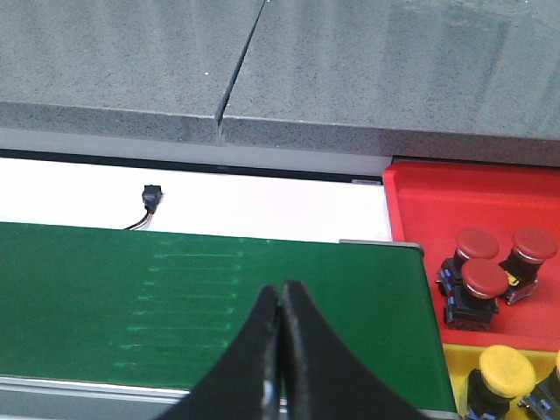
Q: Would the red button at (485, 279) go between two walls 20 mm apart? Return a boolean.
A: False
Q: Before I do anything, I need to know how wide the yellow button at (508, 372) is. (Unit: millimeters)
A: Maybe 37 mm.
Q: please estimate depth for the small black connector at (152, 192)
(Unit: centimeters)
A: I'd say 53.7 cm.
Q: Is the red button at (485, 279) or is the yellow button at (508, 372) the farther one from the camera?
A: The red button is farther.
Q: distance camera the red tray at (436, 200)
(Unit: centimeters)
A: 55.3 cm, roughly.
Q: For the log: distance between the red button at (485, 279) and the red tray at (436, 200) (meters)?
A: Approximately 0.201 m.
